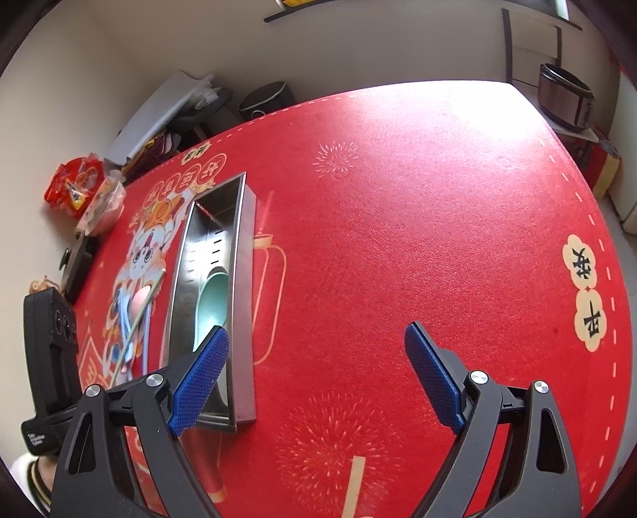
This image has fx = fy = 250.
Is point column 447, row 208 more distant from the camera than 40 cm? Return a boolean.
False
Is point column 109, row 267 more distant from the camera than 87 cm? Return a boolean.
False
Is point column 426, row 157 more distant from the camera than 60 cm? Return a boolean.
False
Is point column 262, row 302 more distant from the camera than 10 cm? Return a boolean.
True
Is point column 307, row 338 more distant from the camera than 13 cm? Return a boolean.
True
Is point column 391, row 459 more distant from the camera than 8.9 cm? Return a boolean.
True
